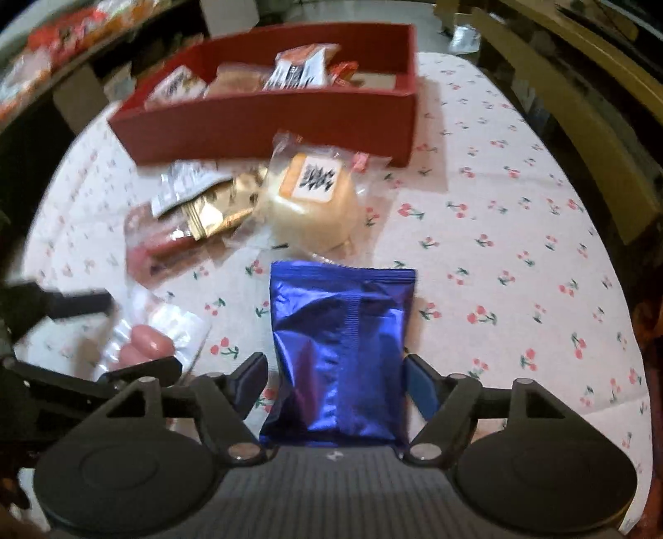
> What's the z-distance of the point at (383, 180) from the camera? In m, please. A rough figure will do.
Its depth is about 0.22 metres.
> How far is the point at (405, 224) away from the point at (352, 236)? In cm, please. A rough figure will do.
Somewhere around 4 centimetres.
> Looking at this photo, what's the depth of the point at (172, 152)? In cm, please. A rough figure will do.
Somewhere near 25 centimetres.
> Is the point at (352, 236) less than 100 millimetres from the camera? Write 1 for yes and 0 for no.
0
